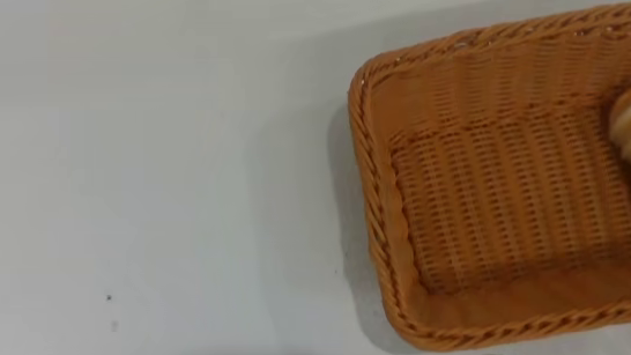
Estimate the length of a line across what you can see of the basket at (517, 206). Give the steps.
Real span ≈ 20.9 cm
Opposite edges: (524, 22), (574, 330)
Span in pixels = √((574 - 524)² + (330 - 22)²) = 312 px
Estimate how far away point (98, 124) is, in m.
0.537
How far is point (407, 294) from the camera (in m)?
0.460
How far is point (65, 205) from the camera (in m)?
0.526
